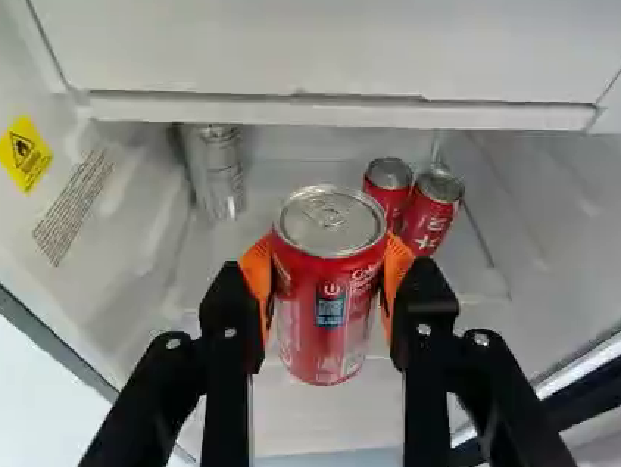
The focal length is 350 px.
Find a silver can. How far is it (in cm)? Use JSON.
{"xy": [214, 145], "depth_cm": 37.6}
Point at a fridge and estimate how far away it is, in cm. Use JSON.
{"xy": [514, 11], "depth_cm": 18.6}
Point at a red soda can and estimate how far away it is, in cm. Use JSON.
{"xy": [387, 181], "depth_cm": 39.3}
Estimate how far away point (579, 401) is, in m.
0.331
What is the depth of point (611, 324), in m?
0.289
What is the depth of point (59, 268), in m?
0.207
